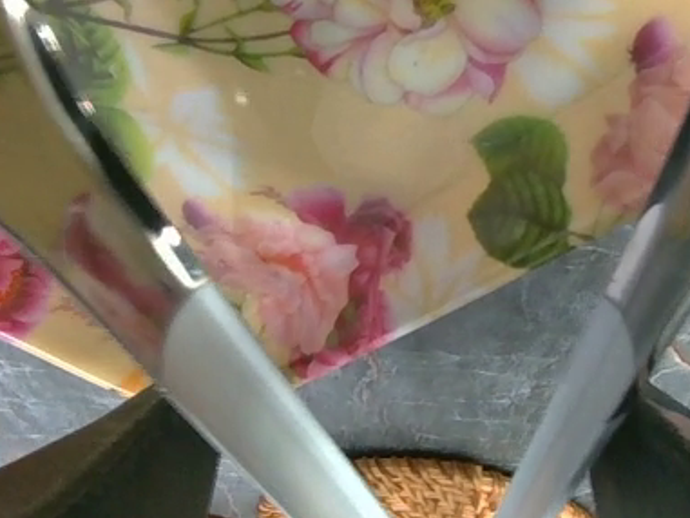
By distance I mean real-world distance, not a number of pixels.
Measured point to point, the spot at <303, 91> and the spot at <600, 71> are 0.041 m apart.
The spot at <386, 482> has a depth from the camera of 0.205 m.
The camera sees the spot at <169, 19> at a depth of 0.106 m.
